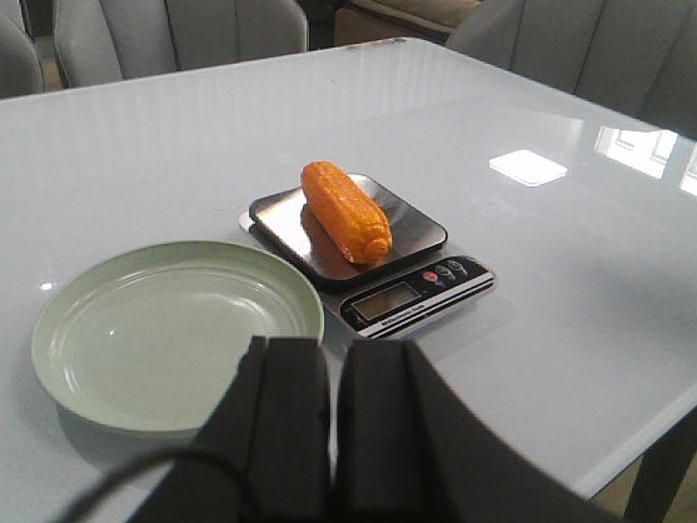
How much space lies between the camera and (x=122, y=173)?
67.1 cm

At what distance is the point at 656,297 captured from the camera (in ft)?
1.81

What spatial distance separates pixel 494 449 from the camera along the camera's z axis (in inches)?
3.10

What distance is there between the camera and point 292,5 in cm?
120.1

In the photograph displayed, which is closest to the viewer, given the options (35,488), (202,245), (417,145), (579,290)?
(35,488)

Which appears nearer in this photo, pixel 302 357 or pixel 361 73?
pixel 302 357

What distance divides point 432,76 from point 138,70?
1.893ft

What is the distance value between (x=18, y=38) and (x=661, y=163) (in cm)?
96.2

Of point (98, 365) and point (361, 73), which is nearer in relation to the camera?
point (98, 365)

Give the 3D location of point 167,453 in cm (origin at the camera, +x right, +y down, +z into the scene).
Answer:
(-2.6, 2.7, 8.8)

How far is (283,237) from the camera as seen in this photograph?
0.52 meters

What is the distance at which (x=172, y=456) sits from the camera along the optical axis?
8.3 centimetres

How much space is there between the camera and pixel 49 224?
581mm

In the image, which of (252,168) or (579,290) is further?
(252,168)

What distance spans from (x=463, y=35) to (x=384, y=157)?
0.51 m

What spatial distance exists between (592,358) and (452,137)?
15.92 inches

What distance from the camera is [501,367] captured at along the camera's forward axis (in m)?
0.47

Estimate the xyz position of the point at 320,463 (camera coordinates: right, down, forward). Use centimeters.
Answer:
(-0.4, 2.6, 8.2)

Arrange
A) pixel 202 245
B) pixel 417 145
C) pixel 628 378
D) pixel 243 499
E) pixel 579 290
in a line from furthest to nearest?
pixel 417 145 > pixel 579 290 > pixel 202 245 > pixel 628 378 > pixel 243 499

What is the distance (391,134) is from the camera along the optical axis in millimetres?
800

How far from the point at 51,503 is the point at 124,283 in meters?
0.18

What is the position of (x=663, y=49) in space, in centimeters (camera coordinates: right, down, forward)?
(53.3, -35.9, 104.6)

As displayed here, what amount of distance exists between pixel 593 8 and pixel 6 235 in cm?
101.8
